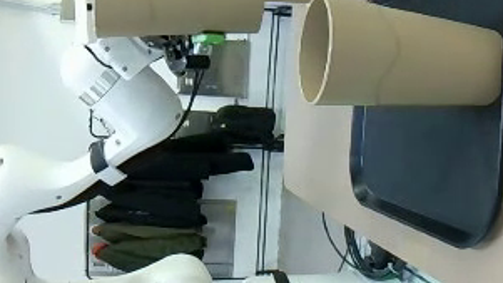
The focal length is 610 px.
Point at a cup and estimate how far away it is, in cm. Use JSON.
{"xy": [368, 54], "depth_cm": 43.2}
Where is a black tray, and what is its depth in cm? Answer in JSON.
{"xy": [426, 163], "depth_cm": 61.4}
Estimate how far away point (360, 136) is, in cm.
78.5
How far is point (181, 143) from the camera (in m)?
3.973
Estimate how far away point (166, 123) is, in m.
0.831
